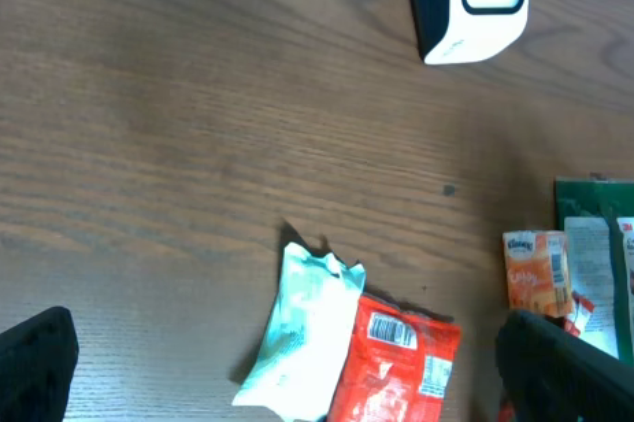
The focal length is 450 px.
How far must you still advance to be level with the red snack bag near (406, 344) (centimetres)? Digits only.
19.5

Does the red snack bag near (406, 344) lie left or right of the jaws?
right

